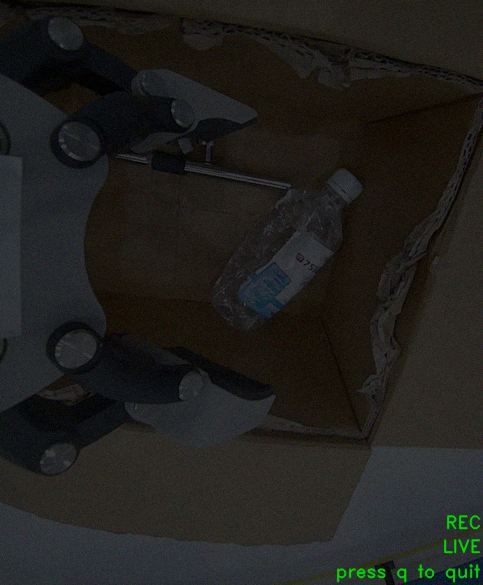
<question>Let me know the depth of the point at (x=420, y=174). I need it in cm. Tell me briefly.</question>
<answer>Roughly 15.4 centimetres.</answer>
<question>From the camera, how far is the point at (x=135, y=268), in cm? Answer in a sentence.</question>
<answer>The point at (x=135, y=268) sits about 31.7 centimetres away.</answer>
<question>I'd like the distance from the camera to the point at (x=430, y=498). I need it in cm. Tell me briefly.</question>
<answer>About 162.8 centimetres from the camera.</answer>
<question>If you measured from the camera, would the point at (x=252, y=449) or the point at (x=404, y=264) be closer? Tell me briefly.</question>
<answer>Closer: the point at (x=404, y=264)</answer>
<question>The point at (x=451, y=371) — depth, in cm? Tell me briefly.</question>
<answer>Depth: 17.1 centimetres.</answer>
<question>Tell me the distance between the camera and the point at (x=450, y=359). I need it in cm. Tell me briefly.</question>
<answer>Estimated at 16.7 centimetres.</answer>
